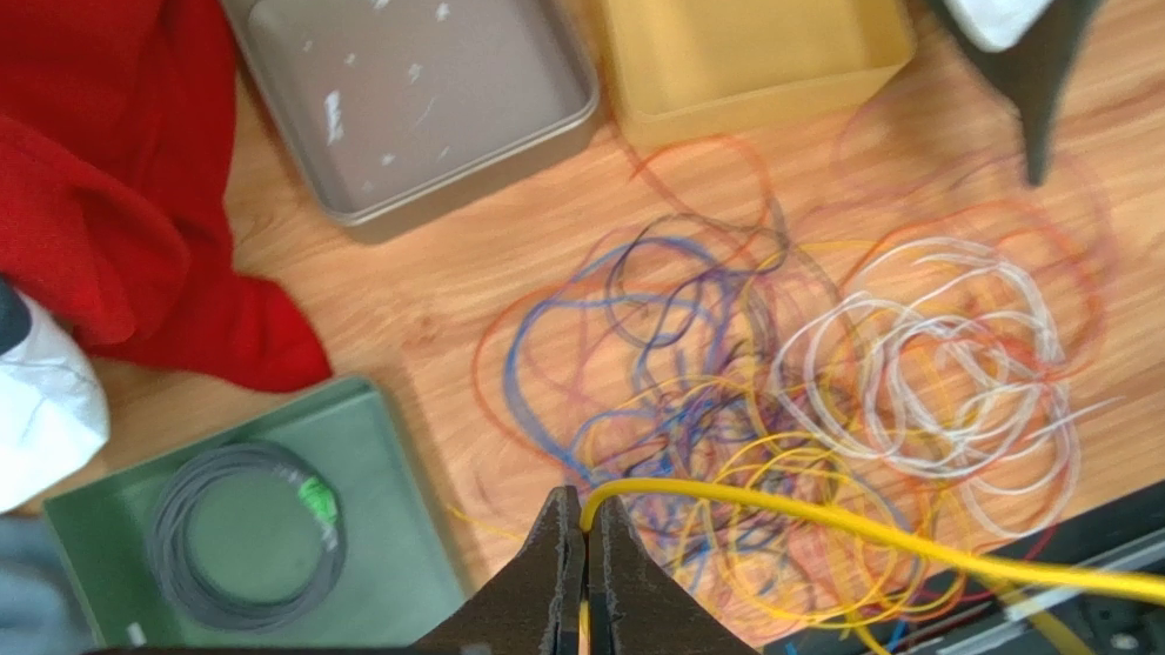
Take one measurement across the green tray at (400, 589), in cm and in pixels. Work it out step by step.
Physical size ≈ 20.1 cm
Edge pixels: (92, 628), (428, 487)
Size in pixels = √((428 - 92)² + (628 - 487)²) = 364 px
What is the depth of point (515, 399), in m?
0.504
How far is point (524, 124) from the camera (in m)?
0.509
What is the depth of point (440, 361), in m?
0.503
